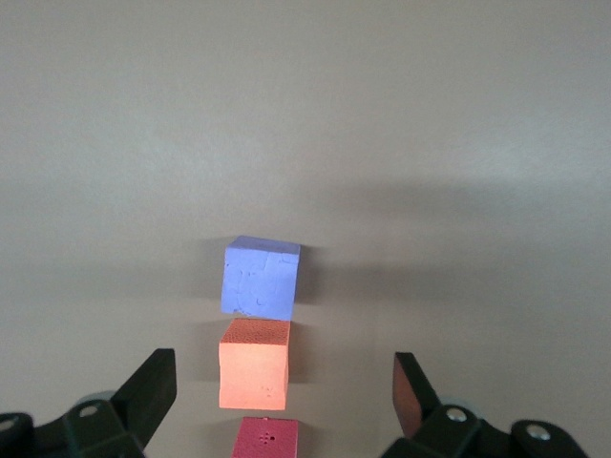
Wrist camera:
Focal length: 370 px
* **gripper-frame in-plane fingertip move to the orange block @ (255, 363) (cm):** left by 3.6 and down by 6.5
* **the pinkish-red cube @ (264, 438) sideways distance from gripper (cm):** left by 3.4
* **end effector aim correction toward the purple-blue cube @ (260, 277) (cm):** left by 3.1 and up by 1.2
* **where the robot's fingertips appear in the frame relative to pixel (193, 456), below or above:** above
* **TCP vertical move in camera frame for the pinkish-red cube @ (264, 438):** down
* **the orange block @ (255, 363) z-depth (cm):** 32.3
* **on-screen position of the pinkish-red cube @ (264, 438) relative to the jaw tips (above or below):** below
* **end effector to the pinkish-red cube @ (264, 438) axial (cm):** 18.9
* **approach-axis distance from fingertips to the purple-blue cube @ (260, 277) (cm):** 15.1
